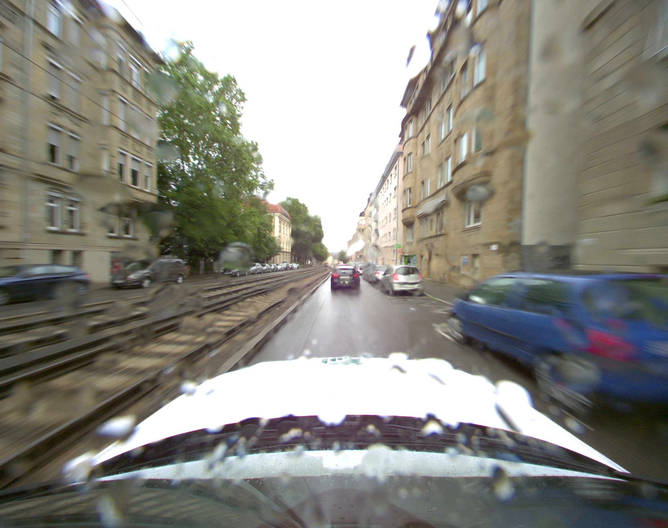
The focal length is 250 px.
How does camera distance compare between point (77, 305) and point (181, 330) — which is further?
point (77, 305)

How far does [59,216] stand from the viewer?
16750 millimetres

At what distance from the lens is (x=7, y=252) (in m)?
12.1

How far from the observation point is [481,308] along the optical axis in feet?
13.3

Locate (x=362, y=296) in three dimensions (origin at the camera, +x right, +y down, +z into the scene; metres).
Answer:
(1.14, 1.57, 11.74)

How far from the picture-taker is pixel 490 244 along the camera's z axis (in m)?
11.3

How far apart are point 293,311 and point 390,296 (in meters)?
5.77

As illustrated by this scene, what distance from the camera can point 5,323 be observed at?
5.62 meters

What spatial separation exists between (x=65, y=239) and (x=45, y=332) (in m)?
13.5

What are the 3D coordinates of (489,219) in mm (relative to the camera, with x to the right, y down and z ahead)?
(6969, -1990, 11569)

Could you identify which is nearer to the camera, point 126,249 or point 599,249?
point 599,249

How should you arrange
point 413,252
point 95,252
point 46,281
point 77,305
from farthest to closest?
point 413,252 → point 95,252 → point 46,281 → point 77,305

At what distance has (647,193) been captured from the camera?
5.57 m

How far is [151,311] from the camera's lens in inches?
279

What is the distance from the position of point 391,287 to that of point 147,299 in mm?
10291

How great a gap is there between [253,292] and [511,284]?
11.4m

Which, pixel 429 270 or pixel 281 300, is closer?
pixel 281 300

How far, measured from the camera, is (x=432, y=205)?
1874 centimetres

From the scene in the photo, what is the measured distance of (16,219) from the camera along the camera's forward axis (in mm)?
12438

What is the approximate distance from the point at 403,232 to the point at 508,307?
2535 cm

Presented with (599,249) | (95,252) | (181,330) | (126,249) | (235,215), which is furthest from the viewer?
(235,215)

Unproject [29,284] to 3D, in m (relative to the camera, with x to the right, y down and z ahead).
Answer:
(-11.44, 0.81, 9.24)

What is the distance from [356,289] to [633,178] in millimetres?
10945
